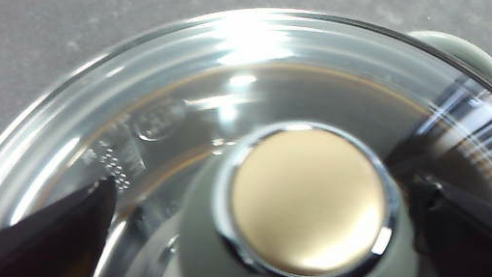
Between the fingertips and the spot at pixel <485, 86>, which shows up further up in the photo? The spot at pixel <485, 86> is further up in the photo.
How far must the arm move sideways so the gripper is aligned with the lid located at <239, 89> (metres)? About 0.012 m left.
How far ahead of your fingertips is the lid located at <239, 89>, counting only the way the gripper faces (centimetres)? 8.9 cm forward.
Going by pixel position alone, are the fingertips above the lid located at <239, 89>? No.
